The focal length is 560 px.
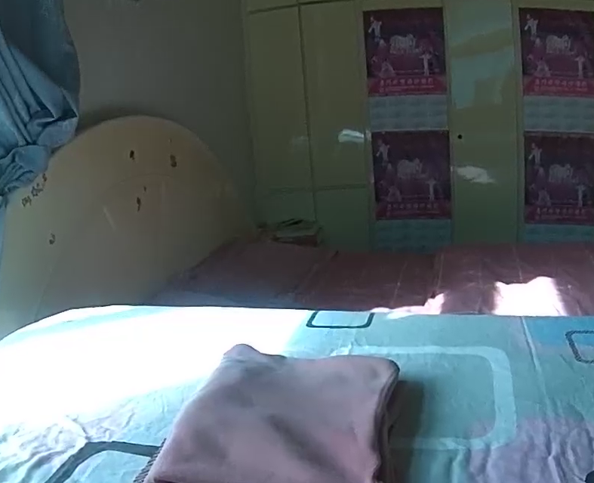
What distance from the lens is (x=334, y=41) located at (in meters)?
2.758

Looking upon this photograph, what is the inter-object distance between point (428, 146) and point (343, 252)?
2.527 feet

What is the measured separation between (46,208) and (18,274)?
203mm

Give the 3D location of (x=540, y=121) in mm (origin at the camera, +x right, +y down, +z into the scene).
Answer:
(1178, -639, 2581)

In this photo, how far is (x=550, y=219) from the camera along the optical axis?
2.669 metres

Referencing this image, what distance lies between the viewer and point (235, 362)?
69.7cm

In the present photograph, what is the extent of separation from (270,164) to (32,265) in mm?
1817

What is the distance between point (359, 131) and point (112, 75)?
4.595 feet

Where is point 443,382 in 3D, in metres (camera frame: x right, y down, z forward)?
(0.188, 0.179, 0.692)

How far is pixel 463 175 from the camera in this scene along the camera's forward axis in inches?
108.17

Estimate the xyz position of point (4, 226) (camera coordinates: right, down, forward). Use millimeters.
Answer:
(-710, -66, 1243)

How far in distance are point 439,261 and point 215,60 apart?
4.588ft

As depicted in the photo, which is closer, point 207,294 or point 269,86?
point 207,294

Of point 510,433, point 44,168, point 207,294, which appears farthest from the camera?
point 207,294

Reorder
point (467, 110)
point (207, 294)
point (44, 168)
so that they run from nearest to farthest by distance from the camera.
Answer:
point (44, 168)
point (207, 294)
point (467, 110)

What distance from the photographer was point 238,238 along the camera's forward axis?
2.557 metres

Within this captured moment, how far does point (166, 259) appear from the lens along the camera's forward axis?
2.007 m

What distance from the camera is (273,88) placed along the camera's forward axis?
9.535 feet

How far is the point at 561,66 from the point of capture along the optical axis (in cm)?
247.8

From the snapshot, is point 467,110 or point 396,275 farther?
point 467,110

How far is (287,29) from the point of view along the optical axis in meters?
2.799

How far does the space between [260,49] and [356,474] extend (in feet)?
8.823

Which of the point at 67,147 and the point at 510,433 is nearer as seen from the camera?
the point at 510,433
